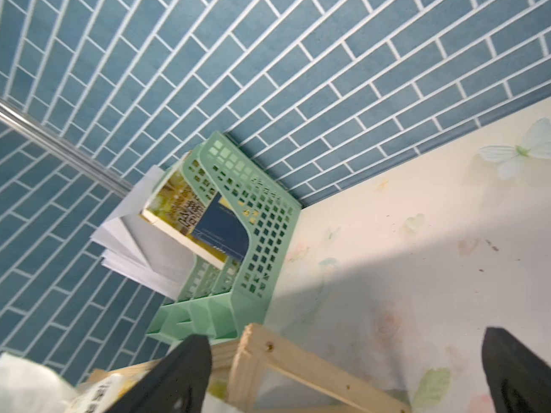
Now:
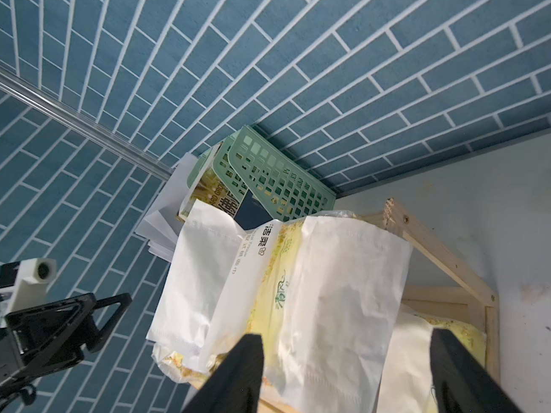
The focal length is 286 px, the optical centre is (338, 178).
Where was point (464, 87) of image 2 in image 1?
[407, 92]
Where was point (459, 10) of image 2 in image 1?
[396, 26]
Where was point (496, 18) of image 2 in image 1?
[424, 33]
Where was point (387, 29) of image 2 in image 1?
[342, 41]
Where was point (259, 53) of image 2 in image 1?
[234, 61]
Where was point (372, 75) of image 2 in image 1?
[331, 82]
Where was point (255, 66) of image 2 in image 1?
[229, 74]
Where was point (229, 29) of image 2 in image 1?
[208, 39]
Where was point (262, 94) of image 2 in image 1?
[234, 102]
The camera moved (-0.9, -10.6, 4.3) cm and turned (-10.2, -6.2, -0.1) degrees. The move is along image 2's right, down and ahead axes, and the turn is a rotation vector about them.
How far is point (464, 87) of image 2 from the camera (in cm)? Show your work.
Match in image 1: (407, 92)
Lens distortion: small, but non-square pixels can throw off triangulation
Depth by eye ≈ 42.5 cm
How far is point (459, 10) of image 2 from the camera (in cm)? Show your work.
Match in image 1: (396, 26)
Lens distortion: small, but non-square pixels can throw off triangulation
Depth by eye ≈ 34.5 cm
